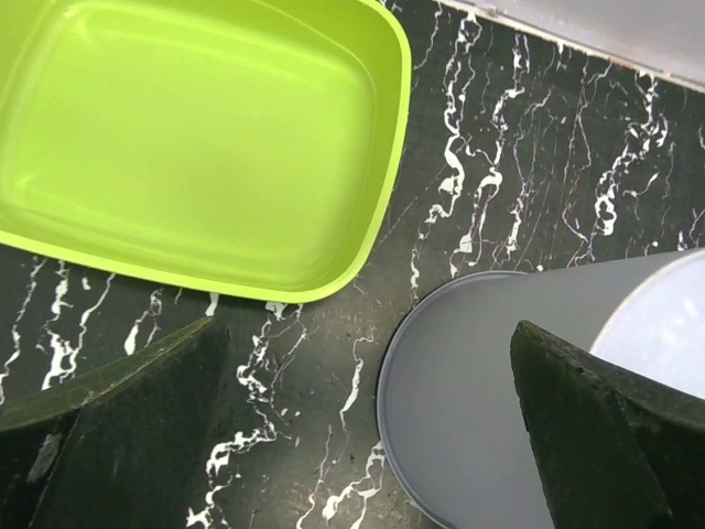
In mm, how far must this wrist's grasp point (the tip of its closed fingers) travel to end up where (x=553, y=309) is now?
116

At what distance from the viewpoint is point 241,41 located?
1.540 feet

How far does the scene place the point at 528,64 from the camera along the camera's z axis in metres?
0.508

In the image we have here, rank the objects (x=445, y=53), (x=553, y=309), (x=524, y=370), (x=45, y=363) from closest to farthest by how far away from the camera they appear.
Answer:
1. (x=524, y=370)
2. (x=553, y=309)
3. (x=45, y=363)
4. (x=445, y=53)

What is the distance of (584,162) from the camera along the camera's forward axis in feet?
1.627

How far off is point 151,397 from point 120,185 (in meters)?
0.389

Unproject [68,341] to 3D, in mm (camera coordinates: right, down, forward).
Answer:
(-242, 66, 414)

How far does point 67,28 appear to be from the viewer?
1.479 feet

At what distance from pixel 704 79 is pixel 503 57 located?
245mm

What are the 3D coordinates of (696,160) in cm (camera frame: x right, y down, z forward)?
(38.5, -11.7, 51.2)

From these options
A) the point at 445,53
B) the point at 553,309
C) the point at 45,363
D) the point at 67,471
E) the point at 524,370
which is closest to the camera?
the point at 67,471

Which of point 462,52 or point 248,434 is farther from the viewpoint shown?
point 462,52

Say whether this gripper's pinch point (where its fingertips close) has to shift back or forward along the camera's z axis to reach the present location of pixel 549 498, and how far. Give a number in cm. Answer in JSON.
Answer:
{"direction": "back", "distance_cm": 3.5}

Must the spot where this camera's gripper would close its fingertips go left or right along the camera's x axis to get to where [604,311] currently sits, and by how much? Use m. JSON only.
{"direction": "right", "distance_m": 0.098}

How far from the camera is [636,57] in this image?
0.520m

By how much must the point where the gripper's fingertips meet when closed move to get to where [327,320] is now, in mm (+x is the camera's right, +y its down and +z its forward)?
(-27, 31, 292)

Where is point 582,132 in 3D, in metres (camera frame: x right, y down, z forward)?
(0.248, -0.142, 0.501)

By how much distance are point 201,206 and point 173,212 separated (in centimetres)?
2.5

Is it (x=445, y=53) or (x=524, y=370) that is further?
(x=445, y=53)

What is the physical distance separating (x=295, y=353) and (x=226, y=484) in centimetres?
12.4

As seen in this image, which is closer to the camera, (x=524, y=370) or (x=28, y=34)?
(x=524, y=370)

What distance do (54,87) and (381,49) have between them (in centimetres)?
30.1

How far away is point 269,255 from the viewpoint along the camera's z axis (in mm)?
442

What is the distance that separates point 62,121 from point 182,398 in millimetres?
424

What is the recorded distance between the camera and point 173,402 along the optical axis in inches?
4.36

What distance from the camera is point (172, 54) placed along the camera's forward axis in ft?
1.516

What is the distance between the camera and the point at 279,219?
44.8cm
